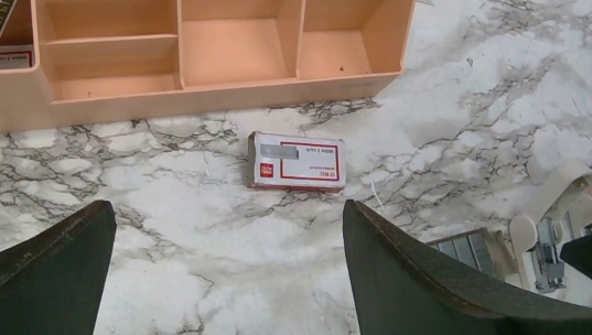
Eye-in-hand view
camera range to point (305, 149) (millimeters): 344
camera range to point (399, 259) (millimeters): 99
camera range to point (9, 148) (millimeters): 298
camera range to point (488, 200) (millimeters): 400
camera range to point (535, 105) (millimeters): 442
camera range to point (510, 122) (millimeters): 428
